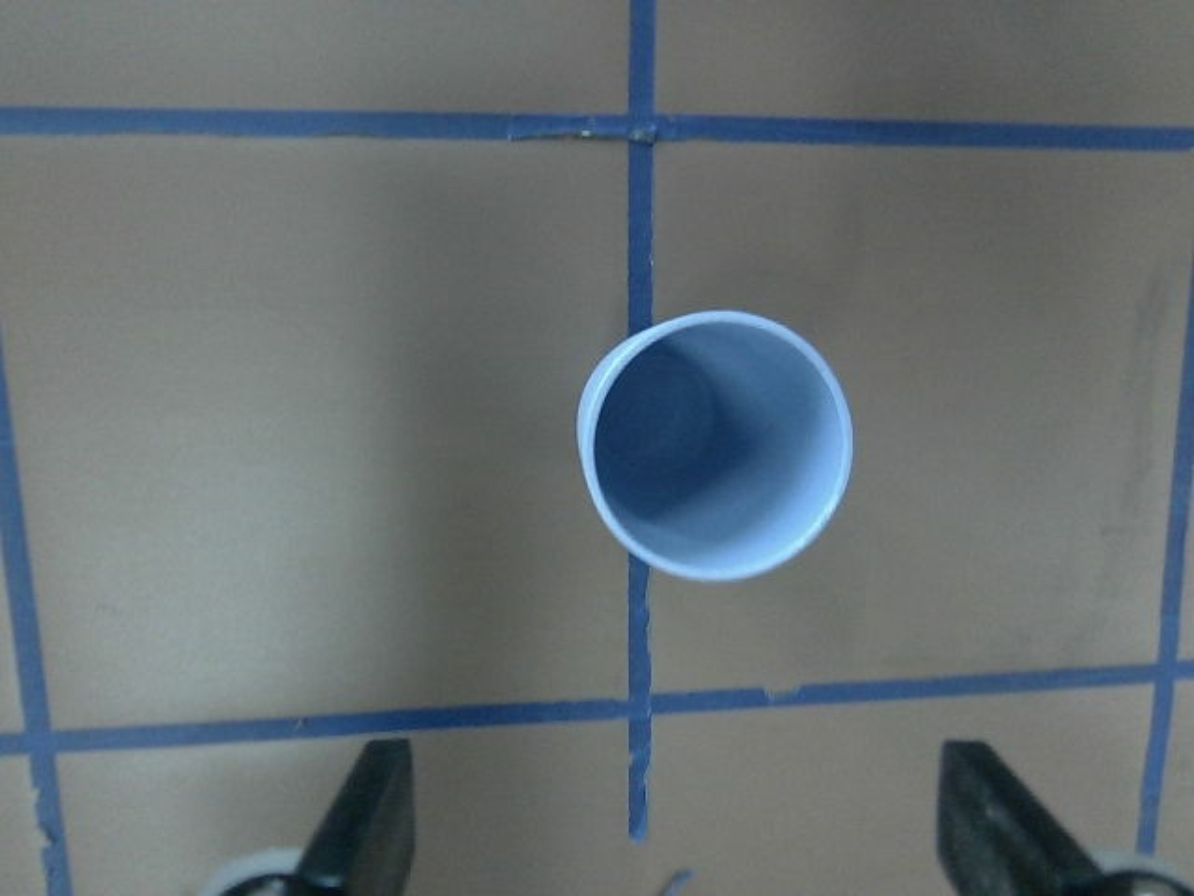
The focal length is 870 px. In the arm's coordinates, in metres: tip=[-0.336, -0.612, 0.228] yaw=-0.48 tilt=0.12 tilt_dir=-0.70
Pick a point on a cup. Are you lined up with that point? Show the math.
Cup: pixel (715, 437)
Where the gripper would land: (574, 508)
Error right in the picture ≈ 0.064 m
Error up in the picture ≈ 0.031 m
Picture right, in the arm's axes = (cos(yaw), sin(yaw)) = (cos(-0.48), sin(-0.48)) = (0.887, -0.462)
Picture up, in the arm's axes = (-sin(yaw), cos(yaw)) = (0.462, 0.887)
Move = error right × picture right + error up × picture up = 0.064 × (0.887, -0.462) + 0.031 × (0.462, 0.887) = (0.071, -0.002) m
New position = tip + move = (-0.336, -0.612) + (0.071, -0.002) = (-0.265, -0.614) m
Length of the move = √(0.071² + (-0.002)²) = 0.071 m
Lined up (within 0.02 m)? 0.071 ≥ 0.02, so no
